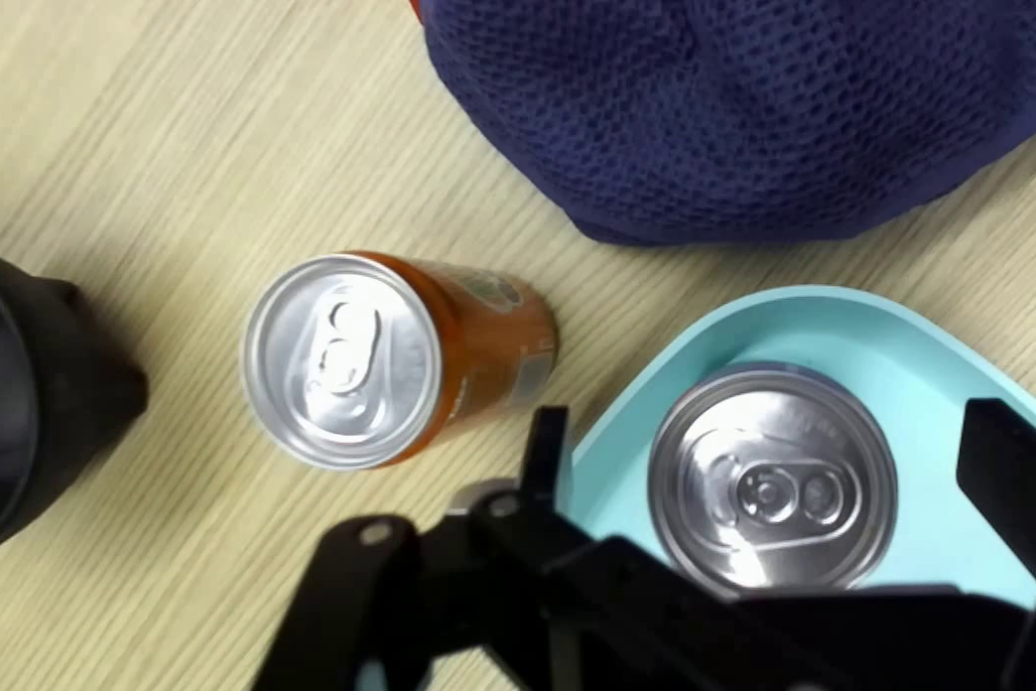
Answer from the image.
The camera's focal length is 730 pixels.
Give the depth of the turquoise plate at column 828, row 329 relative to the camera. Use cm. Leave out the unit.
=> 26.6
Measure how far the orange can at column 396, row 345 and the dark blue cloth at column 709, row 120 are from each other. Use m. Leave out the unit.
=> 0.112
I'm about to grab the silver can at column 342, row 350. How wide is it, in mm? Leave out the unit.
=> 53
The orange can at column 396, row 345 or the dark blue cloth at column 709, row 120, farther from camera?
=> dark blue cloth
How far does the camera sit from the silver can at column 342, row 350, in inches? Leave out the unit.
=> 7.1
